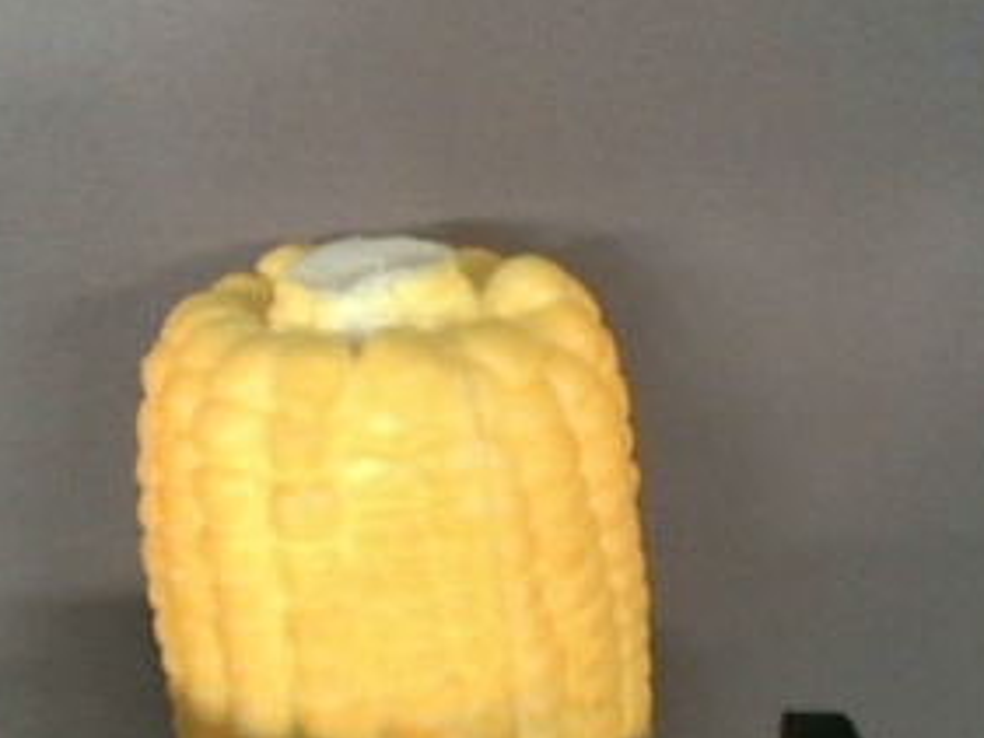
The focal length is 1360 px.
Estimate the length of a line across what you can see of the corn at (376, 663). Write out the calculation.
True size ≈ 4.9 cm
Endpoints: (162, 668), (649, 657)
Apparent size = sqrt((649 - 162)^2 + (668 - 657)^2) = 487 px
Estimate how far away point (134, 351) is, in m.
0.16
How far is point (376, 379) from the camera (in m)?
0.12
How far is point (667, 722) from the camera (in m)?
0.17
